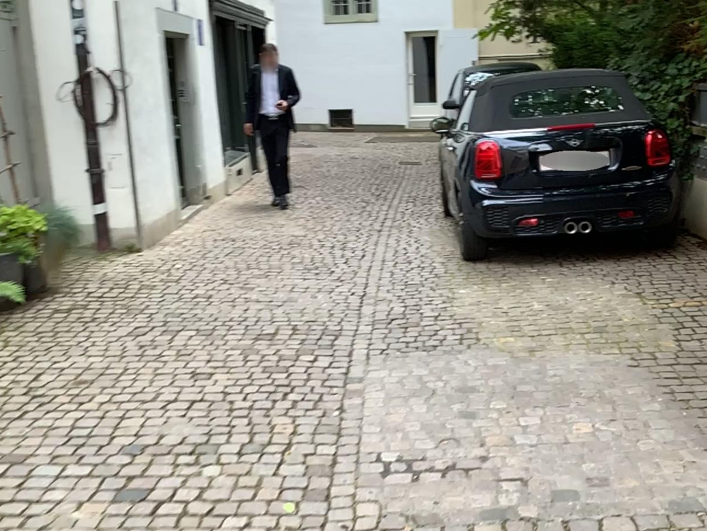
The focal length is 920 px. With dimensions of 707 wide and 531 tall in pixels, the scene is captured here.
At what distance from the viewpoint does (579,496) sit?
3090 mm

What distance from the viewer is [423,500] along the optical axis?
3.15m

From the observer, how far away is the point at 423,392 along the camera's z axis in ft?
13.8

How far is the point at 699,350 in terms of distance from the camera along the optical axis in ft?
14.9

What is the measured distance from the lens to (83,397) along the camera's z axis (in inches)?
170

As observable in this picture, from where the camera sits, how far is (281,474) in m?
3.43

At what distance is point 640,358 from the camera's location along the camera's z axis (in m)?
4.49

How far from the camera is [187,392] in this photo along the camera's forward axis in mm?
4351

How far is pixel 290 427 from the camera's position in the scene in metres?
3.89
